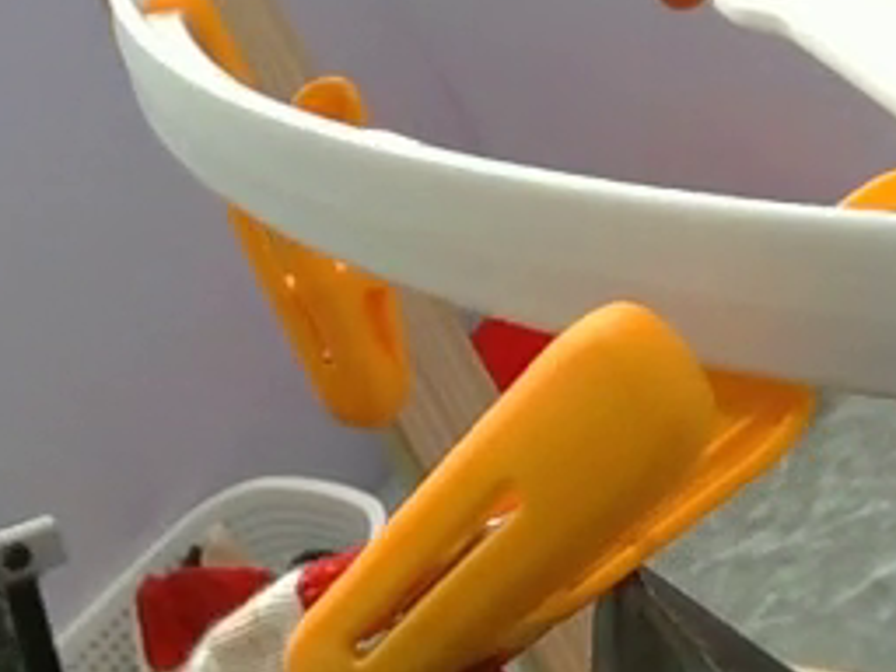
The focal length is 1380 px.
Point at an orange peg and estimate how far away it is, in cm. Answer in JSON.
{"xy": [537, 516], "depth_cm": 12.0}
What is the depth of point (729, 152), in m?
1.055
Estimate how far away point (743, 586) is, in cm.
81.8
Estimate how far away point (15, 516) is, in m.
1.004
